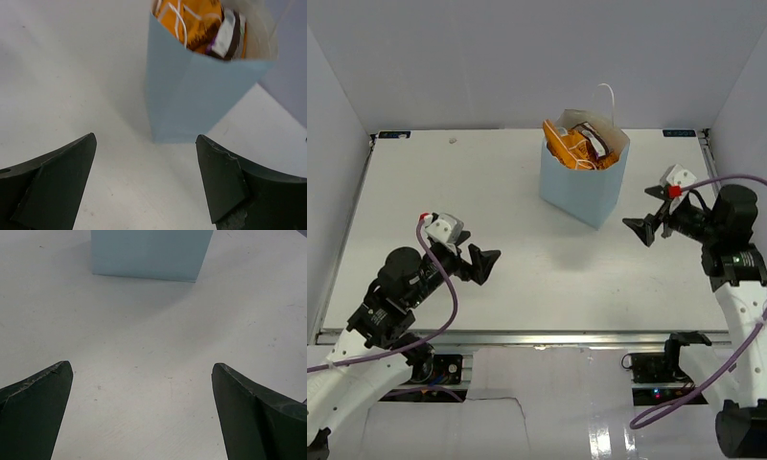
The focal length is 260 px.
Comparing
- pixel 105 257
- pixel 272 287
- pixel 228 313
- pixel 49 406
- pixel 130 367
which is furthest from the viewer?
pixel 272 287

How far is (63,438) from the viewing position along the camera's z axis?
347mm

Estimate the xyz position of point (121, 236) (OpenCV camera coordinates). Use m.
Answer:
(-0.054, -0.180, 0.419)

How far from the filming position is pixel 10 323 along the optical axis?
419 millimetres

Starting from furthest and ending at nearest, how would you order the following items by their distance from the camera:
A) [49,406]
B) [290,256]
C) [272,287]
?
[290,256], [272,287], [49,406]

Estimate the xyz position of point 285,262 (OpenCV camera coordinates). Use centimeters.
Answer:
(30.7, -19.3, 59.3)

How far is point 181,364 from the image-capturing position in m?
0.427

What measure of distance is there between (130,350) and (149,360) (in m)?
0.036

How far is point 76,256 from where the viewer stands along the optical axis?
0.512 m

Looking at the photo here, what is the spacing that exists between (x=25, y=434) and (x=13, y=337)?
1.183ft

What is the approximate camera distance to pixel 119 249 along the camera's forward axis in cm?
44.2

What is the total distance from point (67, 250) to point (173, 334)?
0.925 feet

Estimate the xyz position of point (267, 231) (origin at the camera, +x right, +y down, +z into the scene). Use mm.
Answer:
(290, -289, 645)

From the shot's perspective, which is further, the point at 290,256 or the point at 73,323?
the point at 290,256

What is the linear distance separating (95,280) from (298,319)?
40.9cm

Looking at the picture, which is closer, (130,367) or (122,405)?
(122,405)

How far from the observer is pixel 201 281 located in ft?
1.728

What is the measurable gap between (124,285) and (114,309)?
62 millimetres

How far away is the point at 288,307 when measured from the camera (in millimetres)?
525

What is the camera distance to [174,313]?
0.477m

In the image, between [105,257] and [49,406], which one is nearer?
[49,406]

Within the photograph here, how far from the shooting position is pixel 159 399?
39.3cm

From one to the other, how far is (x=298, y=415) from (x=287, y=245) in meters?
0.679
